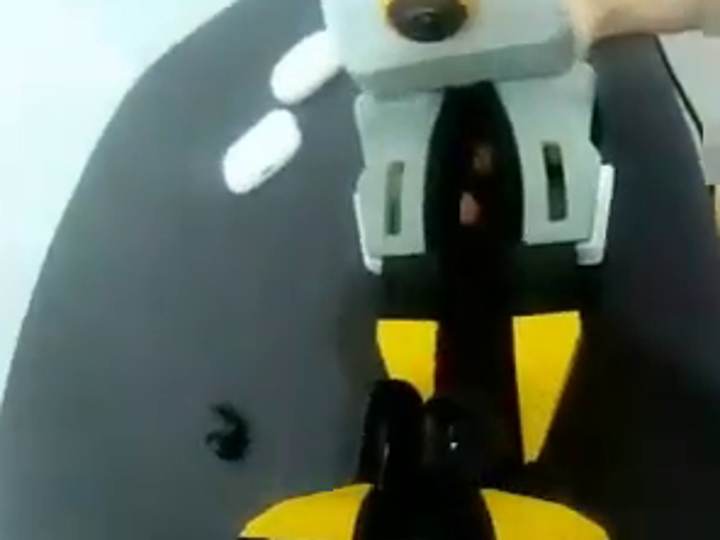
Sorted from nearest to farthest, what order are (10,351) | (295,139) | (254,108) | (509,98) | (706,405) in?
(706,405)
(509,98)
(295,139)
(254,108)
(10,351)

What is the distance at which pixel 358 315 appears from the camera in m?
0.234

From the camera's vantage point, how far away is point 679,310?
0.152m

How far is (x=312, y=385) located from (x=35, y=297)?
0.512 metres

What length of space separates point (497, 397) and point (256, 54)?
16.79 inches

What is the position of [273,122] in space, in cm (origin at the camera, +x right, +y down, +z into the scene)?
(-5.9, -9.6, 32.9)

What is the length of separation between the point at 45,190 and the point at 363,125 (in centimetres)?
63.1

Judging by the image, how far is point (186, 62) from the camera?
61.4cm

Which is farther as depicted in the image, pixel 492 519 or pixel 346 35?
pixel 346 35

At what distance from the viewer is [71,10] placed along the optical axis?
0.672 meters

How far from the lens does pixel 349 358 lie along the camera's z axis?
0.225m

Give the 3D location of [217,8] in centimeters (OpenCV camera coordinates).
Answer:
(-22.3, -38.3, 67.8)

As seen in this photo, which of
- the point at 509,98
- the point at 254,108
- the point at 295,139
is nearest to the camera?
the point at 509,98

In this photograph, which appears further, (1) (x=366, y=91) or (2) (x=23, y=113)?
(2) (x=23, y=113)

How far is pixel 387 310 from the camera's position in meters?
0.174

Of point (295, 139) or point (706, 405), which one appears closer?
point (706, 405)

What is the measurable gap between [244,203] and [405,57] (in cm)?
20.4

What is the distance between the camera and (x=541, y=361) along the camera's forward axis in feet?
0.481

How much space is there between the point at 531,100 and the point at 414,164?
0.047 m

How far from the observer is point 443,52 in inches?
5.90

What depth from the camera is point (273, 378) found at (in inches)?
9.71

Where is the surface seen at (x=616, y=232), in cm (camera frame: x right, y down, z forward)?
(9.7, -1.4, 17.9)

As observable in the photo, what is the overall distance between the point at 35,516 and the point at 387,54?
0.450 metres
